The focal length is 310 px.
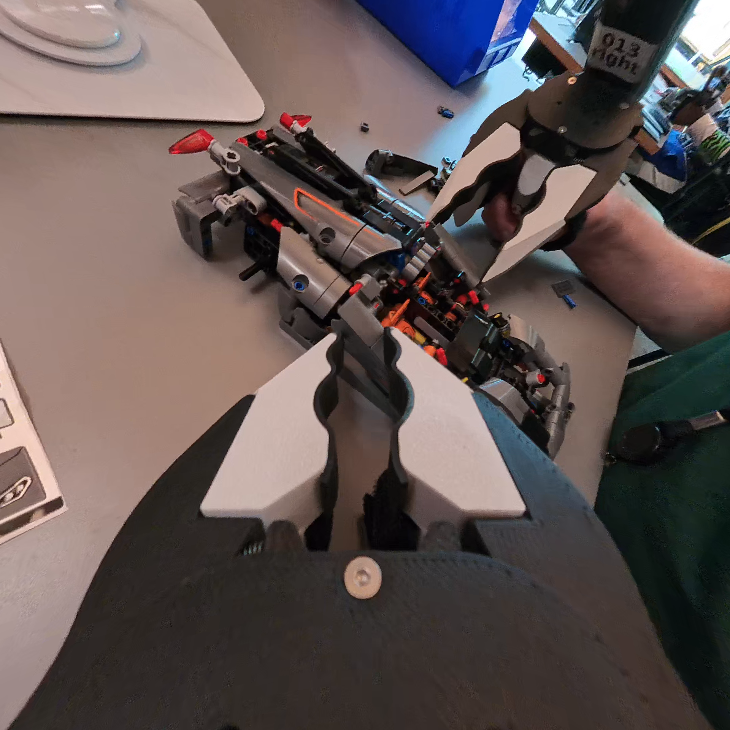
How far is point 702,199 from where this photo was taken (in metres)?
1.462

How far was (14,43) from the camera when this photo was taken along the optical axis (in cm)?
18.8

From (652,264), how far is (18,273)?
49.2 cm

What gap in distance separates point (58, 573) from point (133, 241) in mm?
160

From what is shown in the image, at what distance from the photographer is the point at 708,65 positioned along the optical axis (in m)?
3.485

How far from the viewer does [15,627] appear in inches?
4.12

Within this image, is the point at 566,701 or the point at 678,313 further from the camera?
the point at 678,313

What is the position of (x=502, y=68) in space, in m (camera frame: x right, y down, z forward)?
(0.252, -0.546, 0.563)

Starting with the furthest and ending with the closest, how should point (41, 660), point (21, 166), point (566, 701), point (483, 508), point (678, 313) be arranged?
point (678, 313), point (21, 166), point (41, 660), point (483, 508), point (566, 701)

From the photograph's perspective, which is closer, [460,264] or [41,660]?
[41,660]

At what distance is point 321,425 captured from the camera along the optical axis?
83mm

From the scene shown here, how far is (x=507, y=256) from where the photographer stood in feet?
0.686

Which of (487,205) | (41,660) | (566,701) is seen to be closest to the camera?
(566,701)

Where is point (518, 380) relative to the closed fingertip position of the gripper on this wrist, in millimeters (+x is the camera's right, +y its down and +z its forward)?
(101, 25, 50)

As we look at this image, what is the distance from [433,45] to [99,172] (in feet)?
1.522

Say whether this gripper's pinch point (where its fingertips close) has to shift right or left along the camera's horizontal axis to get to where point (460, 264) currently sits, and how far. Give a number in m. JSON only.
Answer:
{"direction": "right", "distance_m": 0.064}

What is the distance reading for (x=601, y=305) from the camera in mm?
356

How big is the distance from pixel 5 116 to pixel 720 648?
1.539 feet

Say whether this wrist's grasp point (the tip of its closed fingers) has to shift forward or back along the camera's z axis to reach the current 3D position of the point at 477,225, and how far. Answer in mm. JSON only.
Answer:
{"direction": "forward", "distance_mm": 169}

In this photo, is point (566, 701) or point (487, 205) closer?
point (566, 701)

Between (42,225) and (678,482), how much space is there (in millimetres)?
406

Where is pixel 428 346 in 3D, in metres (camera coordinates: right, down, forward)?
(0.037, -0.011, 0.179)

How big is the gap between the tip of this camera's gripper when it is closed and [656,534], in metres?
0.227

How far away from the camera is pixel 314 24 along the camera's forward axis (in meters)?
0.354

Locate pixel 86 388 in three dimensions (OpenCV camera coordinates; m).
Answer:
(-0.126, 0.010, 0.139)

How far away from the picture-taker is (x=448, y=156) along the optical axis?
354mm

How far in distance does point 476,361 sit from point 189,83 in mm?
297
